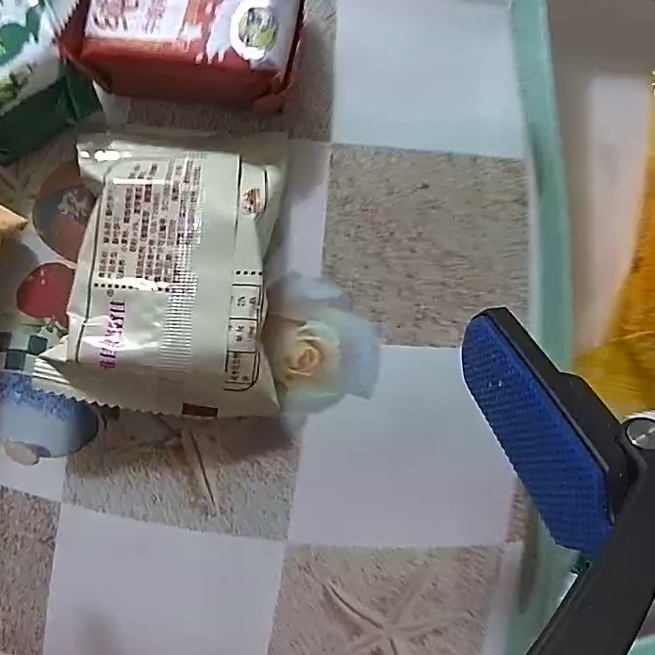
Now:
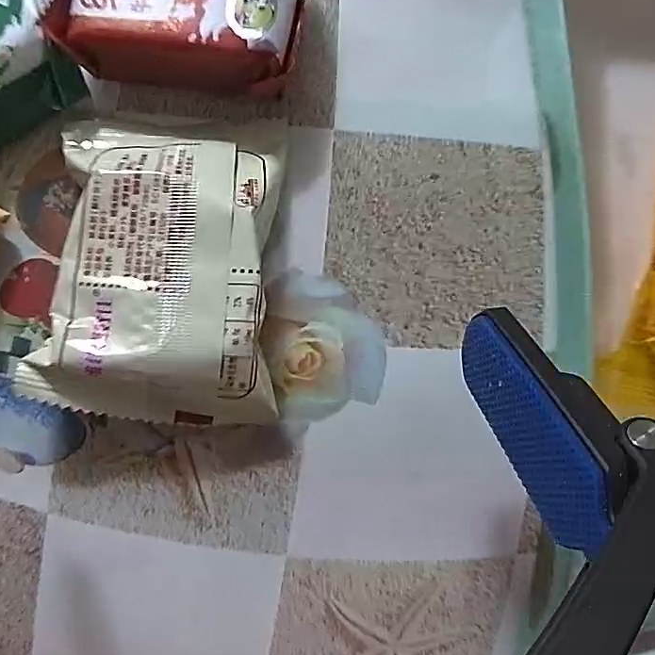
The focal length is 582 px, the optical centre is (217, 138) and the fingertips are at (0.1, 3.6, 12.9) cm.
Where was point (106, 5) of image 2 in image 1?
[119, 25]
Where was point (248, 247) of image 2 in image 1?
[251, 251]
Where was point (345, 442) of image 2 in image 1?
[343, 434]
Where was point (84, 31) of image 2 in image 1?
[97, 50]
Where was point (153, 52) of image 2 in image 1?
[162, 70]
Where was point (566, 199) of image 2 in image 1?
[549, 207]
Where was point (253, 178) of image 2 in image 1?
[256, 187]
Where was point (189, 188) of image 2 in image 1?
[197, 196]
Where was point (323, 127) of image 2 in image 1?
[321, 140]
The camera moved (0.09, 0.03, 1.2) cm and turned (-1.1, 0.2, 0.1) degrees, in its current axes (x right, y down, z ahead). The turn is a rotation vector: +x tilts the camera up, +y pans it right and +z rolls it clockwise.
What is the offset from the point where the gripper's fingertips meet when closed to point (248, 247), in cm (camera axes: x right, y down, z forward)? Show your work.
Same point in image 1: (251, 251)
Lens distortion: small
With the camera's turn undone = (251, 251) rotated by (1.1, -0.2, -0.1) degrees = (249, 239)
Parallax in y = 239 - 247 = -8 px, too small to triangulate
Estimated depth ≈ 13.9 cm
Right of the camera = (x - centre x) * depth / focal length = (248 - 217) * 13.9 / 582 = 0.7 cm
Down from the camera = (y - centre y) * depth / focal length = (247 - 138) * 13.9 / 582 = 2.6 cm
Offset = (right, down, depth) - fingertips = (0.7, 2.6, 13.9) - (0.1, 3.6, 12.9) = (0.6, -1.0, 1.0) cm
Is that point where the fingertips would close? maybe
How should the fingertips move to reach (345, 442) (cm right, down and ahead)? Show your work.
Same point in image 1: (343, 434)
Lens distortion: too large to triangulate
Estimated depth ≈ 13.4 cm
Right of the camera ≈ 3.3 cm
Down from the camera ≈ 7.9 cm
Offset = (right, down, depth) - fingertips = (3.3, 7.9, 13.4) - (0.1, 3.6, 12.9) = (3.2, 4.3, 0.5) cm
Is that point where the fingertips would close? no
